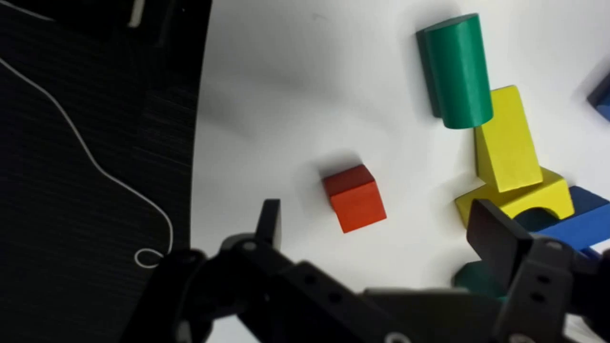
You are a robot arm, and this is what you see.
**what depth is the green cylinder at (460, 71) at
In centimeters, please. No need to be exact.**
20

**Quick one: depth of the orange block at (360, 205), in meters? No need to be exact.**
0.22

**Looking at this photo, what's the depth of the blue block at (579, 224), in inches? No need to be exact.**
9

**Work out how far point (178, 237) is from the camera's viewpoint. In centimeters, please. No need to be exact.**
99

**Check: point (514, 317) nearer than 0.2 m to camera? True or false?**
true

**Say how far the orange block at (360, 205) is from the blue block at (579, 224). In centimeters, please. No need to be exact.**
15

